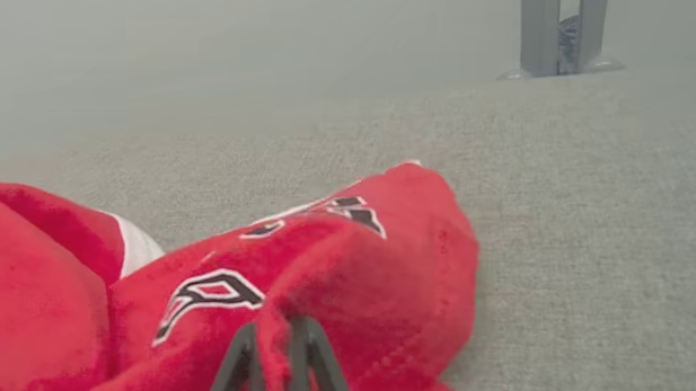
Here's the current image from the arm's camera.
Relative to the camera, the spot at <240, 177> sits at a depth of 249 mm.
Relative to the camera, the spot at <587, 101> sits at a depth of 252 mm.
Relative to the camera, the spot at <216, 133> sits at a depth of 301 mm.
Relative to the camera, the spot at <565, 15> sits at a depth of 548 mm.
